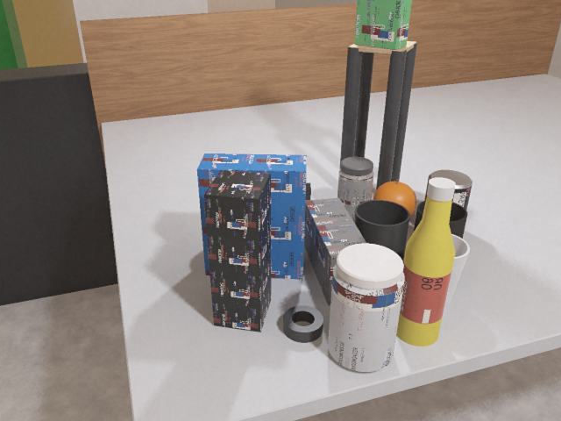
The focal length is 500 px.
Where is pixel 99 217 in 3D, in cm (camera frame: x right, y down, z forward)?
(-72.0, 2.6, 196.9)

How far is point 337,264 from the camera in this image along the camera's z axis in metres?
0.607

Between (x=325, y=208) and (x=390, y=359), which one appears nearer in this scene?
(x=390, y=359)

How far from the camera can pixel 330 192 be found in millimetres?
1098

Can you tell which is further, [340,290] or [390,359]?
[390,359]

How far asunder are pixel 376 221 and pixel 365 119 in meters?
0.279

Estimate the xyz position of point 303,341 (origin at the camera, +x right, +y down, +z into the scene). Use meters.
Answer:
(0.032, 0.180, 0.693)

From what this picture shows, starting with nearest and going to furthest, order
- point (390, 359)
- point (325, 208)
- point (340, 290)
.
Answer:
point (340, 290) → point (390, 359) → point (325, 208)

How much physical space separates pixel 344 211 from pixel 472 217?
318mm

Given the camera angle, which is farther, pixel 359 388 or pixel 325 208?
pixel 325 208

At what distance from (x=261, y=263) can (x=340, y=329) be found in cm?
13.1

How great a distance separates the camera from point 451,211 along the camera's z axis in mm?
847

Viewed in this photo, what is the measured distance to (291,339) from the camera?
0.699 metres

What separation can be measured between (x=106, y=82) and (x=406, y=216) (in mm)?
1018

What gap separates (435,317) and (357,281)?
0.154 m

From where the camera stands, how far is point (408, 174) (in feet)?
3.879

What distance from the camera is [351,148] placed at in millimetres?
1038

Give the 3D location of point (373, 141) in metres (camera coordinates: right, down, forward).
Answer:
(0.250, -0.184, 1.364)

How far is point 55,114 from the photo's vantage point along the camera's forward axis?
1737 mm

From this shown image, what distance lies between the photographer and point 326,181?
3.766 feet

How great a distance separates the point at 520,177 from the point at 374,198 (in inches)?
16.24

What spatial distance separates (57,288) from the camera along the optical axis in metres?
2.050

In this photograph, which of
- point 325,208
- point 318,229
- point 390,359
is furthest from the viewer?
point 325,208
